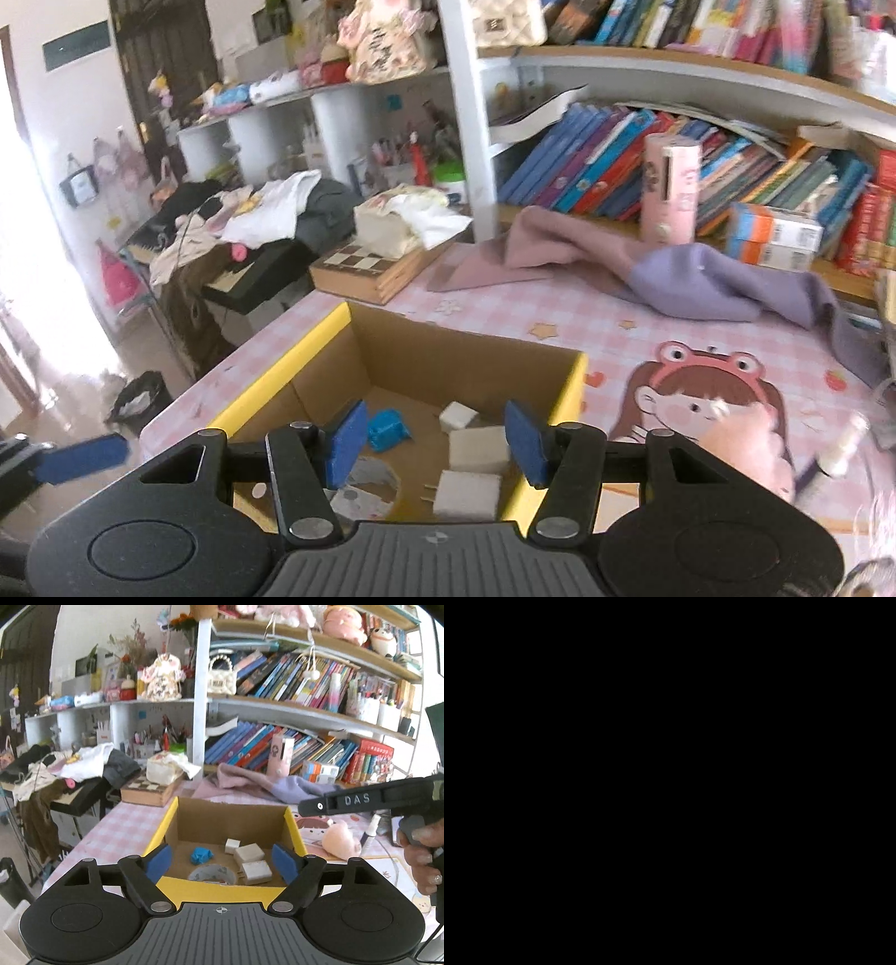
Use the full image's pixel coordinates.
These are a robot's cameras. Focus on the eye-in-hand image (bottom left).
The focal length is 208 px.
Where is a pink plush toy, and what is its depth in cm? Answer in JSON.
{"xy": [342, 840], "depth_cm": 41.3}
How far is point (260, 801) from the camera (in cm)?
66.6
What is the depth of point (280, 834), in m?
0.435
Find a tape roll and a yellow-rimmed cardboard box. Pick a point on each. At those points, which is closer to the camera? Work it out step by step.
Tape roll: pixel (212, 873), depth ≈ 36.0 cm
Yellow-rimmed cardboard box: pixel (231, 889), depth ≈ 22.9 cm
Depths: 22.9 < 36.0
Answer: yellow-rimmed cardboard box
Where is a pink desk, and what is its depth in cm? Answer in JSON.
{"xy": [130, 818], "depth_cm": 52.5}
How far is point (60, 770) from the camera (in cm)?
60.9
